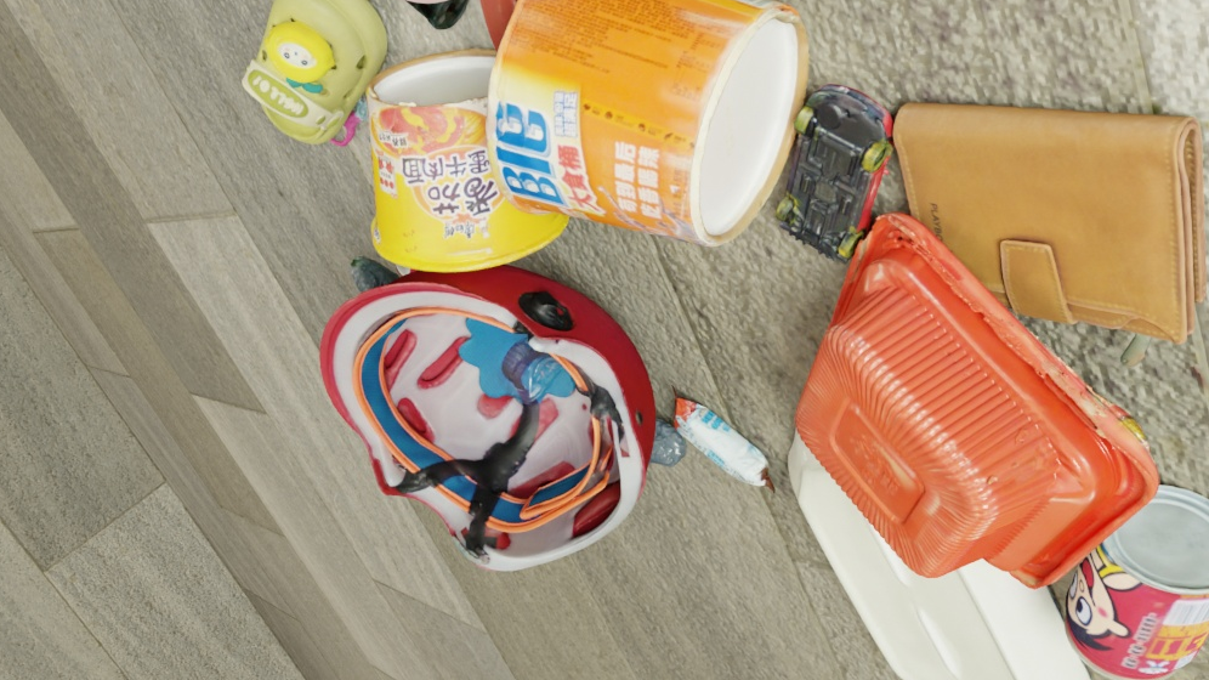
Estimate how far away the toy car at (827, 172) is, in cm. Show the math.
Opposite edges: (858, 90), (811, 246)
Physical size ≈ 8.5 cm
Size in the image = √((858 - 811)² + (246 - 90)²) = 163 px
Focal length ≈ 1110 px
Depth = focal length × physical size / size in the image = 1110 × 8.5 / 163 = 57.9 cm
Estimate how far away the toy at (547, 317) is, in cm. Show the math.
Opposite edges: (353, 258), (685, 450)
Physical size ≈ 32.7 cm
Size in the image = √((685 - 353)² + (450 - 258)²) = 384 px
Depth = focal length × physical size / size in the image = 1110 × 32.7 / 384 = 94.5 cm
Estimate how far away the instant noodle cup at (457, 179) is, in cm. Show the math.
Opposite edges: (466, 49), (466, 271)
Physical size ≈ 14.8 cm
Size in the image = 271 - 49 = 222 px
Depth = focal length × physical size / size in the image = 1110 × 14.8 / 222 = 74.0 cm
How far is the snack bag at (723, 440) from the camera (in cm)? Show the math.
Opposite edges: (674, 407), (773, 487)
Physical size ≈ 9.3 cm
Size in the image = √((773 - 674)² + (487 - 407)²) = 127 px
Depth = focal length × physical size / size in the image = 1110 × 9.3 / 127 = 81.3 cm
